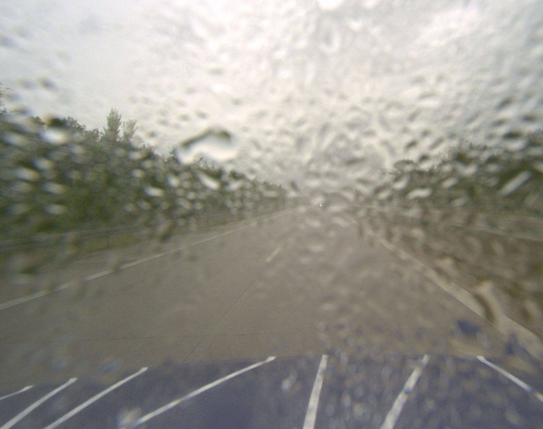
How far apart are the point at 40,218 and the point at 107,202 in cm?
2363

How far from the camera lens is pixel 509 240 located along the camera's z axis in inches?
411

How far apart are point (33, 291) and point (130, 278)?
67.3 inches

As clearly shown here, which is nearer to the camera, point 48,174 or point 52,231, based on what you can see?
point 48,174

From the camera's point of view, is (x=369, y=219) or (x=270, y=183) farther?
(x=270, y=183)

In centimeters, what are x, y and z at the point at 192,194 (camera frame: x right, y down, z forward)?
(-681, -184, 2945)

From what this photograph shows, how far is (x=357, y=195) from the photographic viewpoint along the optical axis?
3780mm

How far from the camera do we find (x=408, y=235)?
10.9 m

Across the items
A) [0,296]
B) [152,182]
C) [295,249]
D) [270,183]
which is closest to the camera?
[0,296]

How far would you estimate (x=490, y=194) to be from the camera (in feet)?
103

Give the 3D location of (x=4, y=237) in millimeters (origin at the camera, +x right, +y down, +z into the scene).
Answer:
(-9563, 794, 13250)

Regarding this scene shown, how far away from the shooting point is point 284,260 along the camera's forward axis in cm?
863

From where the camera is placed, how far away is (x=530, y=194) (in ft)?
80.4

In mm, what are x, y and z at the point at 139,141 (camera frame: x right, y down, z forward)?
(-7650, -4426, 19937)

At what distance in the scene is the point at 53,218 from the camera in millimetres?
35482

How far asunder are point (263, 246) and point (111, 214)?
9.65 meters

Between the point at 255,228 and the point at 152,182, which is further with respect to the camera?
the point at 152,182

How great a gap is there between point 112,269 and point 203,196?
20.4m

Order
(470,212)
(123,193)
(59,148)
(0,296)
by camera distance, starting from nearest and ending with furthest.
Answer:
(0,296) < (123,193) < (470,212) < (59,148)

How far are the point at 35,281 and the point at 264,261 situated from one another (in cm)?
532

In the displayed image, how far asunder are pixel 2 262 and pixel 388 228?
1405cm

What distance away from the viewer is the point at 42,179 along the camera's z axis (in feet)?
45.2

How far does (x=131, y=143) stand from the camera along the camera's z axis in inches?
754
